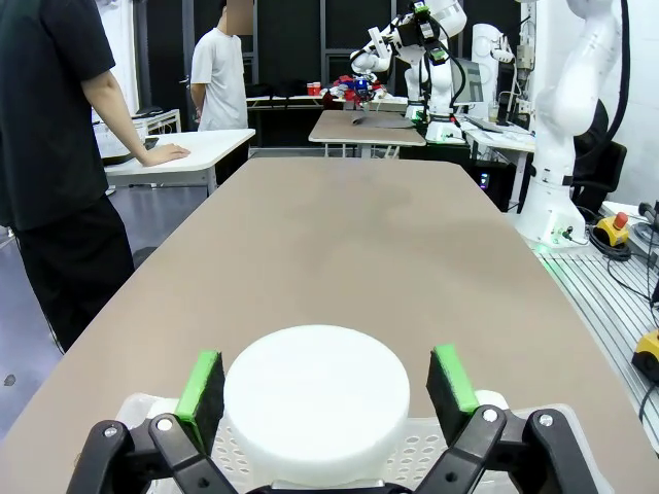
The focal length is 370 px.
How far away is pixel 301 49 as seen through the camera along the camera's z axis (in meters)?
4.28

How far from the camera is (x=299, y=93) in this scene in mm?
4283

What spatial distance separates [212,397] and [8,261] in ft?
11.00

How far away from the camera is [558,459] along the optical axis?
0.07m

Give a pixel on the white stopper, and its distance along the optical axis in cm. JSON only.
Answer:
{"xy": [317, 395], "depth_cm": 9.9}

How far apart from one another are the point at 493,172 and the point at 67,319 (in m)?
2.84

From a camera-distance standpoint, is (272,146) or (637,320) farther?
(272,146)

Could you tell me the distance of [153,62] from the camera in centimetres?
464.0

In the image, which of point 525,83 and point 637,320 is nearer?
point 637,320

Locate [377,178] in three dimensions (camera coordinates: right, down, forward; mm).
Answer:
(114, -178, 845)

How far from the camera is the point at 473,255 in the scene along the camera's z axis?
519 millimetres

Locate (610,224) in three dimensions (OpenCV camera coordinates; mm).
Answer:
(780, -84, 818)

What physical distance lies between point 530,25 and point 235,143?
4518mm

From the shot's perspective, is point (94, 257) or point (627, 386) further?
point (94, 257)

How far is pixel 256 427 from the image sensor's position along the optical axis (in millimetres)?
90

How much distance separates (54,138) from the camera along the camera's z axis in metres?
0.73

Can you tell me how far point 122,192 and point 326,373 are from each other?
4.60m

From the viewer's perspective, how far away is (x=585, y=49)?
59.9 cm
